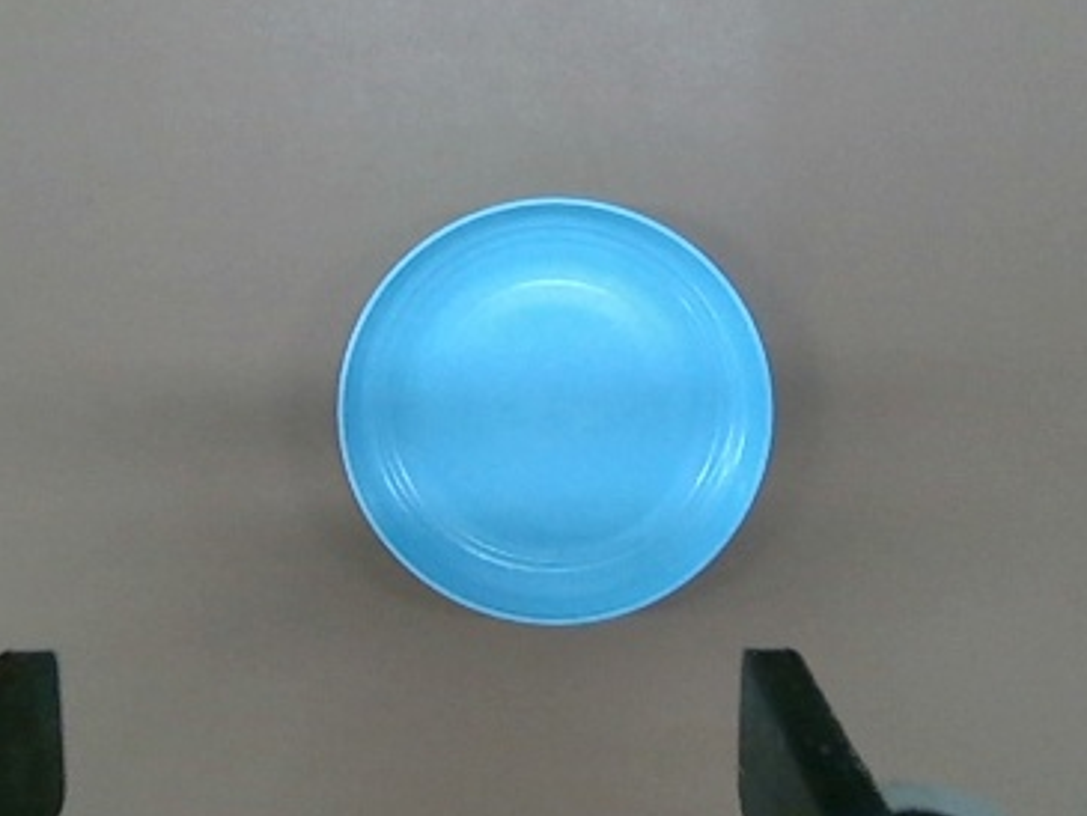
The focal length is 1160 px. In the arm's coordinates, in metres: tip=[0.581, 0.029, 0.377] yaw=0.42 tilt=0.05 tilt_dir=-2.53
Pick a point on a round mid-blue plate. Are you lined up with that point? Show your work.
Round mid-blue plate: pixel (558, 382)
Spot straight below the gripper: (493, 294)
Offset right in the image ≈ 0.030 m
Offset up in the image ≈ -0.042 m
Image right, in the arm's axes = (cos(yaw), sin(yaw)) = (cos(0.42), sin(0.42)) = (0.913, 0.408)
Image up, in the arm's axes = (-sin(yaw), cos(yaw)) = (-0.408, 0.913)
Move = offset right × image right + offset up × image up = 0.030 × (0.913, 0.408) + (-0.042) × (-0.408, 0.913) = (0.045, -0.026) m
New position = tip + move = (0.581, 0.029) + (0.045, -0.026) = (0.626, 0.003) m
Length of the move = √(0.045² + (-0.026)²) = 0.052 m
Lined up (within 0.02 m)? 0.052 ≥ 0.02, so no
